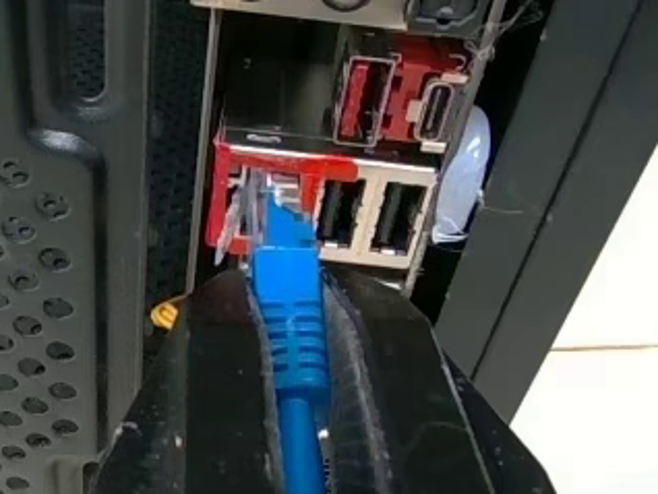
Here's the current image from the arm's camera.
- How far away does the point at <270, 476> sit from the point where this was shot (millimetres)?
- Roughly 62 millimetres.
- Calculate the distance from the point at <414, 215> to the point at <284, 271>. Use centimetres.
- Close to 3.2 centimetres.
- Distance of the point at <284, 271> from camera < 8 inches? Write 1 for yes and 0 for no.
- 1
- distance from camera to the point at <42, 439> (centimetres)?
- Roughly 15.2 centimetres.
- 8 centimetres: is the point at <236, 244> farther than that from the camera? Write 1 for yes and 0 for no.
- 1
